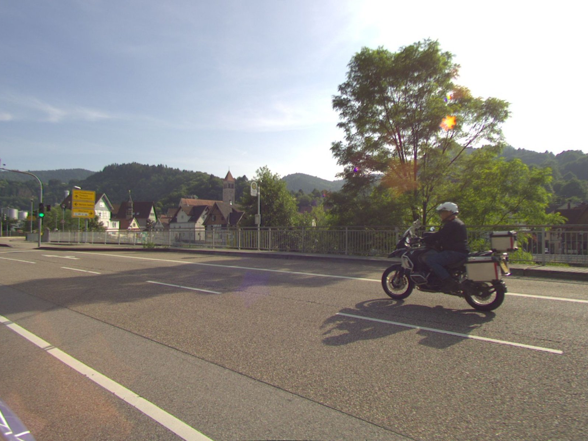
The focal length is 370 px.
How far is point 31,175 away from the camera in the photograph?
28.3 metres

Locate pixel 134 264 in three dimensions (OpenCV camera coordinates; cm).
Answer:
(-636, 169, 1448)

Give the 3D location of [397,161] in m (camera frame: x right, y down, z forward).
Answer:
(5.79, -3.19, 20.60)

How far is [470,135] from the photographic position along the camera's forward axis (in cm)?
1896

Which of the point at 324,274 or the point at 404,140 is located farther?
the point at 404,140

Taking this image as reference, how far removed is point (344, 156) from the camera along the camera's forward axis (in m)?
18.3

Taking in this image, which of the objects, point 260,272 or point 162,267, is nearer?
point 260,272

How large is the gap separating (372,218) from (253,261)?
5.22m

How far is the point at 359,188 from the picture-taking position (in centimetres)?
2081

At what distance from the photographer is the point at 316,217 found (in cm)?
2651

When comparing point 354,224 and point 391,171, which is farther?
point 391,171

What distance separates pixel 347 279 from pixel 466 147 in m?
12.3

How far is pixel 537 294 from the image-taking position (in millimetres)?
5443

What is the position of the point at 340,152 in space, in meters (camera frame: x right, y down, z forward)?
(2.38, -3.43, 19.08)

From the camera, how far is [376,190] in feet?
72.2

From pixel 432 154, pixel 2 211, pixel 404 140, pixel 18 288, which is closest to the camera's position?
pixel 18 288

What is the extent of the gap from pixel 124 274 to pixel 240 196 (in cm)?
1644

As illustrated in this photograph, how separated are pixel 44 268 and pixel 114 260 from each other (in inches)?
128

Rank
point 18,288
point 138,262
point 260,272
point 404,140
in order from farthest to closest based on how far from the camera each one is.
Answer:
point 404,140, point 138,262, point 260,272, point 18,288

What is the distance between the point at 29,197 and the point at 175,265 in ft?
125

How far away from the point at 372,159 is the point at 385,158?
128 centimetres

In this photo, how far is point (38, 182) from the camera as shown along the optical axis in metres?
28.7

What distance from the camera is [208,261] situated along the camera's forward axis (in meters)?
14.9
